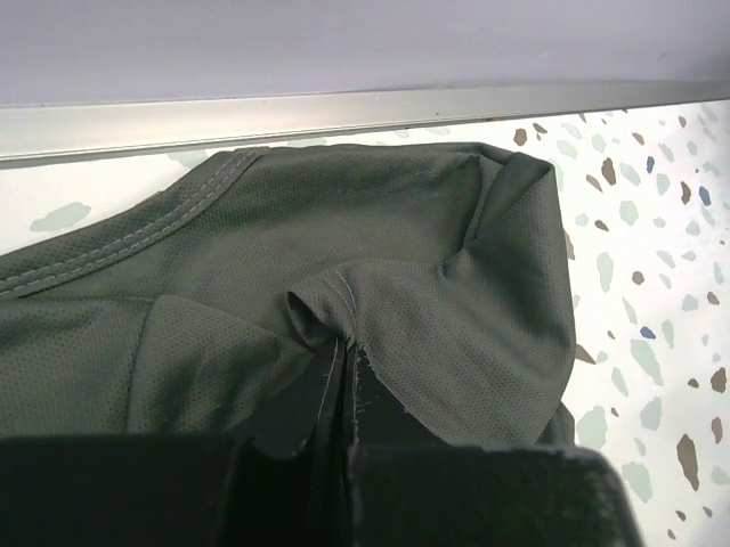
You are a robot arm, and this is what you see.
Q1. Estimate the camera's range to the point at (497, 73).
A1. Looks like 0.271 m.

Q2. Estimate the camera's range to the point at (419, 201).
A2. Looks like 0.183 m.

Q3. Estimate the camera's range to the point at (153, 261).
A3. Looks like 0.137 m.

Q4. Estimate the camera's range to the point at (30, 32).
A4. Looks like 0.138 m.

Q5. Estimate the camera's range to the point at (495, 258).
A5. Looks like 0.171 m.

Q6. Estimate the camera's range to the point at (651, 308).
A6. Looks like 0.242 m.

